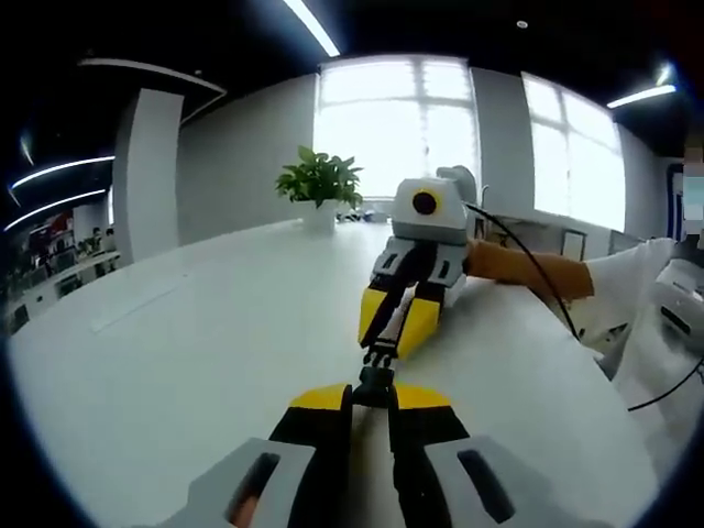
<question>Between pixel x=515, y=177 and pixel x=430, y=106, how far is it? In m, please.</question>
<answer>1.158 m</answer>
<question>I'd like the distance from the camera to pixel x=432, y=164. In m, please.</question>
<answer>2.112 m</answer>
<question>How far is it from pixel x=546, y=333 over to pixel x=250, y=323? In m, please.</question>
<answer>0.308 m</answer>
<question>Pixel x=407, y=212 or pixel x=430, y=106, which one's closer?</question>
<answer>Pixel x=407, y=212</answer>
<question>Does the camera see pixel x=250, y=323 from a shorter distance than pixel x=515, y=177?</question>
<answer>Yes</answer>
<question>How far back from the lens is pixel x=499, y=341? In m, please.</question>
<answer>0.179 m</answer>
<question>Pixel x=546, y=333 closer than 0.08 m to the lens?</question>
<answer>No</answer>
